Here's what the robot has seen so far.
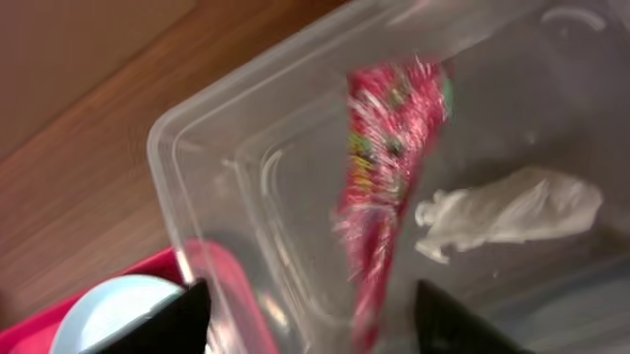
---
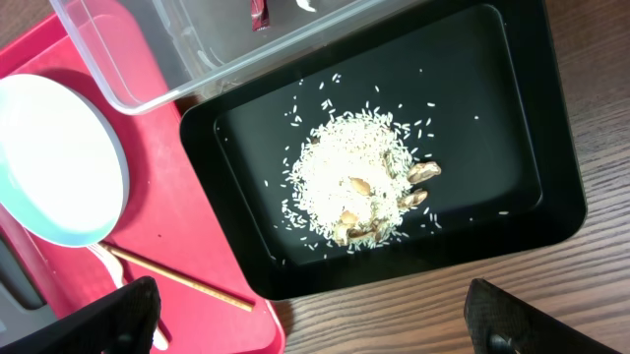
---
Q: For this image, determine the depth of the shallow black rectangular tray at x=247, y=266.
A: 295 mm
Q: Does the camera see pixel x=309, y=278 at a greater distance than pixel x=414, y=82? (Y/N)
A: Y
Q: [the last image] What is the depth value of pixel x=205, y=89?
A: 276 mm
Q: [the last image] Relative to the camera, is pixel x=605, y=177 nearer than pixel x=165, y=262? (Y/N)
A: Y
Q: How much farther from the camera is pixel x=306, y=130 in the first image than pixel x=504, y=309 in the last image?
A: 186 mm
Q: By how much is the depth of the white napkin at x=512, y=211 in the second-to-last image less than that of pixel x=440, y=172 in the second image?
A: 65 mm
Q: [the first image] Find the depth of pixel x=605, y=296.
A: 208 mm
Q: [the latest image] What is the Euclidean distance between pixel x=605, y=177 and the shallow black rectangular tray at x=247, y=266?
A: 304 mm
